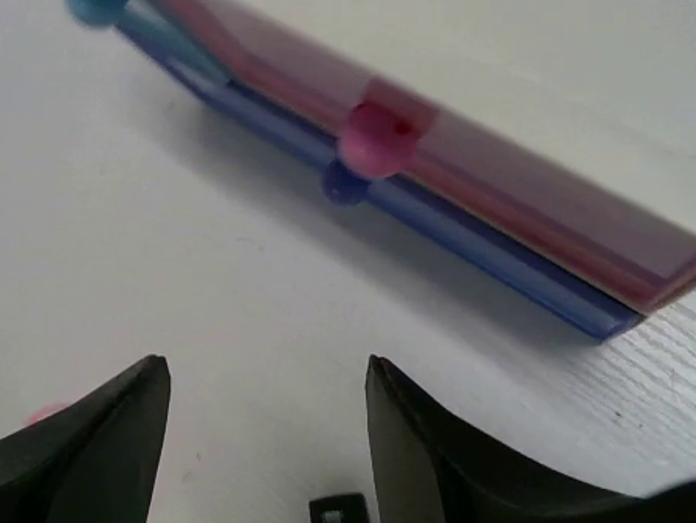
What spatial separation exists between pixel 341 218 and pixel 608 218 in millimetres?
179

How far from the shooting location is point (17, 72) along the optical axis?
364mm

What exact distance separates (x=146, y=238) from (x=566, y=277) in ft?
0.70

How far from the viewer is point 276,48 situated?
147mm

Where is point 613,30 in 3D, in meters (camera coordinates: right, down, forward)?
(0.041, -0.036, 0.102)

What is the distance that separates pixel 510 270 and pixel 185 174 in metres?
0.17

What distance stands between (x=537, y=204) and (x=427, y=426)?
5.8cm

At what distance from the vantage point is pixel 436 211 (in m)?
0.19

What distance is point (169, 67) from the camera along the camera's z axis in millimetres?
267

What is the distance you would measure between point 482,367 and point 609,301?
86 mm

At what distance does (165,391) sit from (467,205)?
99mm

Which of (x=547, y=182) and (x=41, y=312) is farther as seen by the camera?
(x=41, y=312)

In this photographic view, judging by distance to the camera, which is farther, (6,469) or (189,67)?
(189,67)

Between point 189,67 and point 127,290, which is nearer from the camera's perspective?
point 189,67

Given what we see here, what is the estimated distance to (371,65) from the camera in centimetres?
11.3

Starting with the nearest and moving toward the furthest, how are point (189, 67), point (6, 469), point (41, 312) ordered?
1. point (6, 469)
2. point (189, 67)
3. point (41, 312)

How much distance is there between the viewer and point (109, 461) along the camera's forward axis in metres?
0.09

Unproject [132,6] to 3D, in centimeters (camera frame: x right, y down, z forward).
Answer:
(-6.9, -8.1, 19.3)

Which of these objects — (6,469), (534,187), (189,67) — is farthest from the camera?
(189,67)

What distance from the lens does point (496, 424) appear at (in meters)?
0.24

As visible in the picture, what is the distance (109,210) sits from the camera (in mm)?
323

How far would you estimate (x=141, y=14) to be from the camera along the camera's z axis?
0.633 ft

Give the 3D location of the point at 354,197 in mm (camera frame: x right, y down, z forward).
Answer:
(2, -25, 242)
